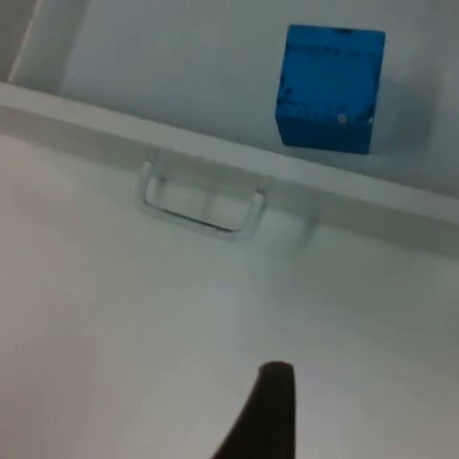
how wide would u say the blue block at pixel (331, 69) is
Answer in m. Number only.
0.050

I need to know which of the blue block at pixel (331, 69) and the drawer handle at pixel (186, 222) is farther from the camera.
drawer handle

